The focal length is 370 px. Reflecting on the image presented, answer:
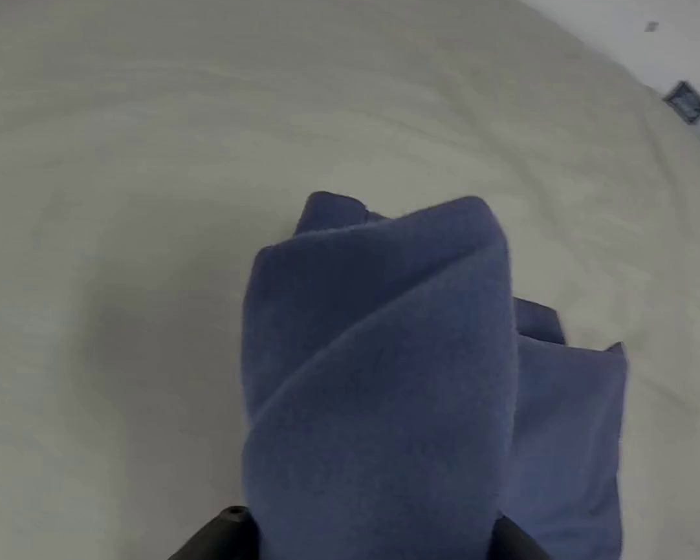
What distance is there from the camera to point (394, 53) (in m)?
0.296

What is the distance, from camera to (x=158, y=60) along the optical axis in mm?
224

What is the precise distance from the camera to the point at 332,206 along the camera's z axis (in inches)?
7.54

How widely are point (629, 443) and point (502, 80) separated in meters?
0.355

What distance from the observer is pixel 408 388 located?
69 millimetres

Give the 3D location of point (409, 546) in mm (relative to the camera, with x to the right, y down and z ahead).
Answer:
(12, 52, 59)

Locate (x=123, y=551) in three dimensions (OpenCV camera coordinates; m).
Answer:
(-0.092, 0.104, 0.100)

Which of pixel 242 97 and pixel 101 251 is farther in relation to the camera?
pixel 242 97

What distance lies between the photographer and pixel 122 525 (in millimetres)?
105

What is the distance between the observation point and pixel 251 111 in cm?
21.6

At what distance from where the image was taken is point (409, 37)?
1.057 ft

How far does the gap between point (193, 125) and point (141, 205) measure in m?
0.064

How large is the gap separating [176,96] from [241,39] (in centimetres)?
9.1

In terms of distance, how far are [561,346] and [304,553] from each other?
0.618ft

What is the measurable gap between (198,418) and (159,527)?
0.049 metres

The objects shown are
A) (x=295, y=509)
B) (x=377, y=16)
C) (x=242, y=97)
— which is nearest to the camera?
(x=295, y=509)

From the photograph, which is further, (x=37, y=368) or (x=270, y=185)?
(x=270, y=185)

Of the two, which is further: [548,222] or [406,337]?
[548,222]

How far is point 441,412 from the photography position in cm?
6.8

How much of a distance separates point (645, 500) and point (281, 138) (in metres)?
0.338

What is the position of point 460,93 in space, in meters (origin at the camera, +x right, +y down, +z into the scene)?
(0.094, -0.166, 0.292)

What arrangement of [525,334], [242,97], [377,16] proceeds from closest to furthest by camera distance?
[525,334] → [242,97] → [377,16]

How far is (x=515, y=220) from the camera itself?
0.768 feet
